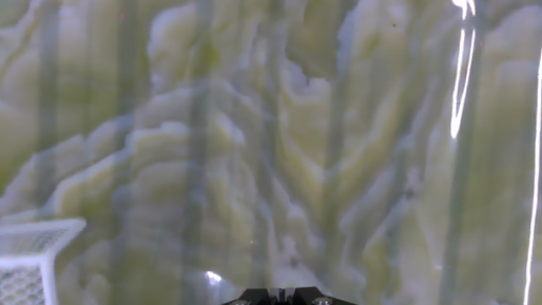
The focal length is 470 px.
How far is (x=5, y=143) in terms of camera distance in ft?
0.856

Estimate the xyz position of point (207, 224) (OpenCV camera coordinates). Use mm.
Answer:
(-37, 42, 275)

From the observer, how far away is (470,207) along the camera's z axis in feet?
0.949

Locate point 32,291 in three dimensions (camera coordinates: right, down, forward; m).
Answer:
(-0.131, 0.076, 0.262)

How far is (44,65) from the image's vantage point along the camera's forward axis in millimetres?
260

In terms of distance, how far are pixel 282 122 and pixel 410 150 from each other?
0.079 meters

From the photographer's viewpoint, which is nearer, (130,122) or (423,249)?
(130,122)

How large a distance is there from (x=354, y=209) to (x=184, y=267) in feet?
0.349

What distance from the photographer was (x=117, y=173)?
268mm

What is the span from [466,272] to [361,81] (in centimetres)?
13.6

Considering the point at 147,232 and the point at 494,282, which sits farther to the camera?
the point at 494,282

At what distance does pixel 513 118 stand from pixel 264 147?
0.499 ft

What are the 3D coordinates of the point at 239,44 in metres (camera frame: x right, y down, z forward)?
(-0.017, -0.060, 0.269)

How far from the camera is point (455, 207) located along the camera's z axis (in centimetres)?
28.8

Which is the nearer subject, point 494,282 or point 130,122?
point 130,122

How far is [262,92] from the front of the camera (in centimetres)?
27.2

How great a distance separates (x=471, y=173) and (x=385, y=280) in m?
0.084

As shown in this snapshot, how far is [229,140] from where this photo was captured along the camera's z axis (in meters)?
0.273

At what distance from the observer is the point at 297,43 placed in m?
0.272

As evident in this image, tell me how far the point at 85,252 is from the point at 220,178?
8.6cm

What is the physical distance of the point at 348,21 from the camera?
10.76 inches
